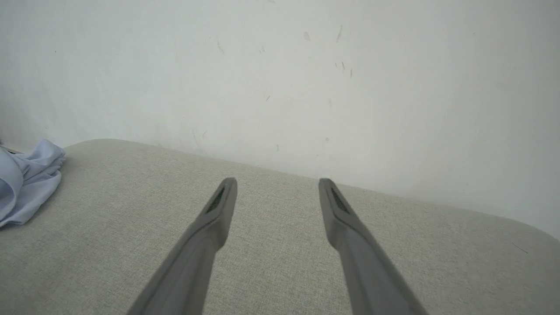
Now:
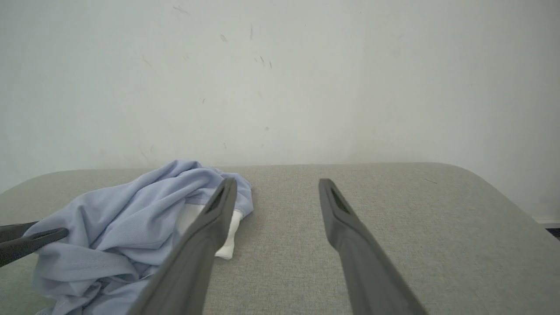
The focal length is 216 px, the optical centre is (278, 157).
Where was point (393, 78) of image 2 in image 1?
[493, 114]
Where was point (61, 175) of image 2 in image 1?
[116, 144]
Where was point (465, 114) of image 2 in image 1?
out of view
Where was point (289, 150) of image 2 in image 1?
[345, 168]
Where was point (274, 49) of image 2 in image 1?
[359, 57]
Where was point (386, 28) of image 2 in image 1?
[501, 56]
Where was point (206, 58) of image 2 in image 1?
[282, 54]
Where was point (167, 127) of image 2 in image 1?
[224, 117]
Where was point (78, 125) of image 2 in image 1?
[139, 98]
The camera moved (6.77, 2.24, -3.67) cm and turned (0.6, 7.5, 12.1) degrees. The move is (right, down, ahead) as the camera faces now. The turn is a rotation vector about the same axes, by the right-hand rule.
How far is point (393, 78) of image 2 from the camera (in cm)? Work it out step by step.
Same point in image 1: (493, 114)
Lens distortion: too large to triangulate
Depth ~ 47.1 cm
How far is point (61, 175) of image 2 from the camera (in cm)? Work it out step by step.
Same point in image 1: (116, 144)
Lens distortion: too large to triangulate
Depth ~ 52.0 cm
